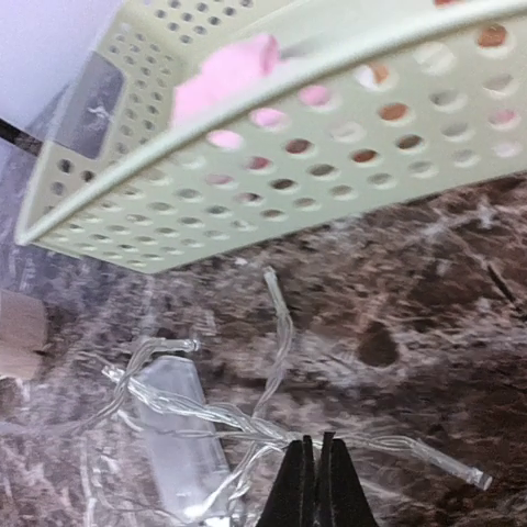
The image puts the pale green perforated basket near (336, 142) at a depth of 10.5 cm.
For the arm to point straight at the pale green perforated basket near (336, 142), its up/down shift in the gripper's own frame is 7.4 cm up.
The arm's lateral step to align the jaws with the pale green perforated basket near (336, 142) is 0.6 cm to the right.
